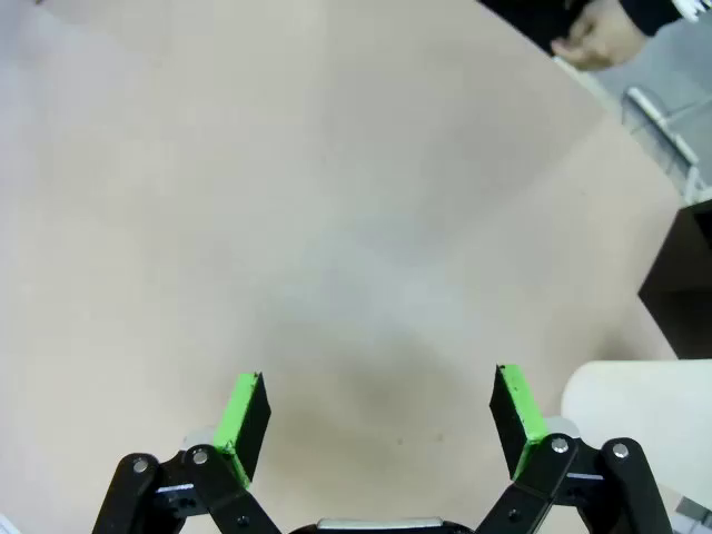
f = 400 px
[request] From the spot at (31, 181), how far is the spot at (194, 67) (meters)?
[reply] Around 0.152 meters.
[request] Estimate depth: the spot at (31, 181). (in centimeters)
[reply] The spot at (31, 181) sits about 22.9 centimeters away.
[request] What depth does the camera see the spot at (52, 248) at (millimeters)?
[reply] Somewhere near 228 millimeters.
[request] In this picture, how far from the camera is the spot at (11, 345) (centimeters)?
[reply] The camera is 21.7 centimeters from the spot at (11, 345).
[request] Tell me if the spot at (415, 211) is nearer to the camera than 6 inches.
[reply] No.
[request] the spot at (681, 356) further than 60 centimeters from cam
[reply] No.
